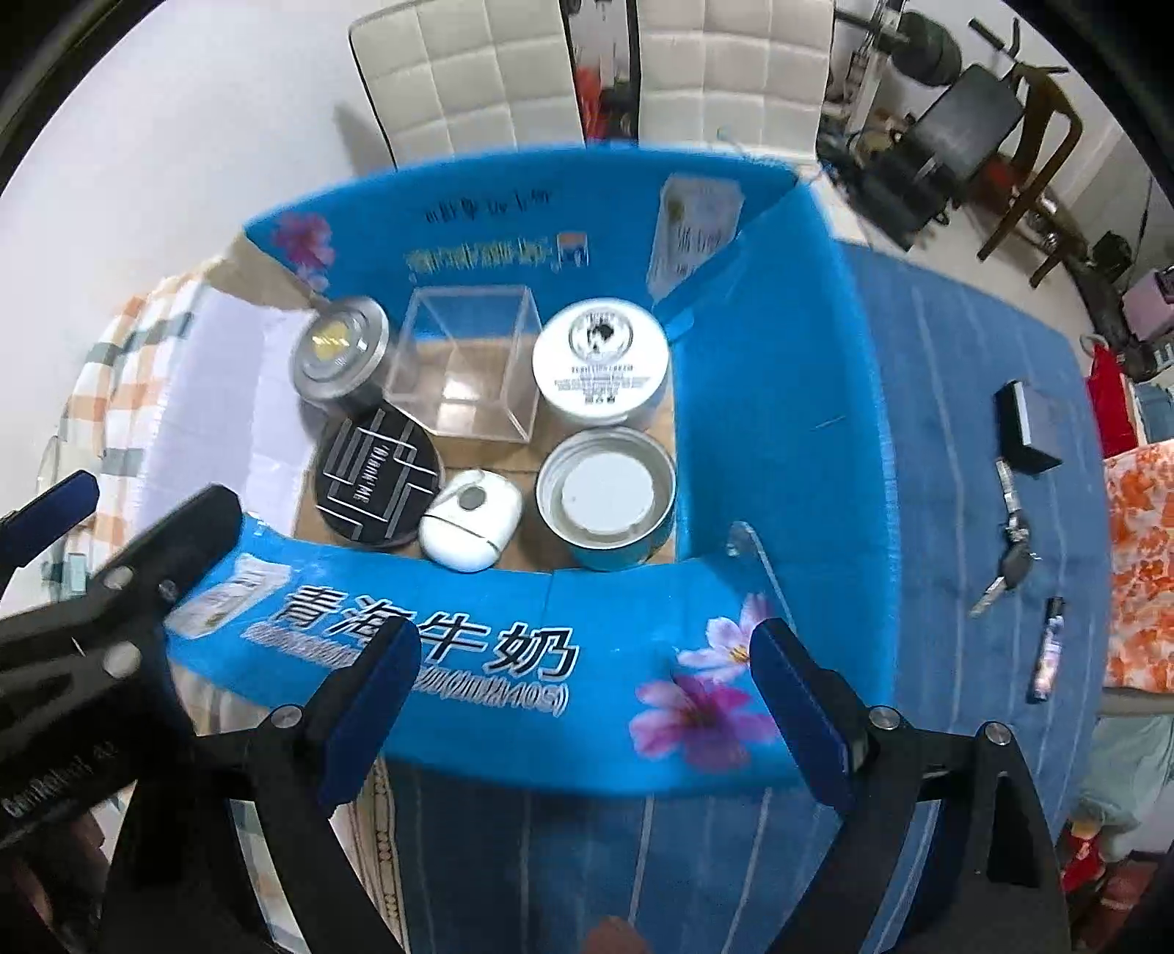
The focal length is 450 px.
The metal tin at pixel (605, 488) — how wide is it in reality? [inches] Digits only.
2.5
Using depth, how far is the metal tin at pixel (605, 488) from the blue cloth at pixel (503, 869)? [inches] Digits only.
8.9
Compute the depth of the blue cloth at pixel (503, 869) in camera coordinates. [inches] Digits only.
7.6
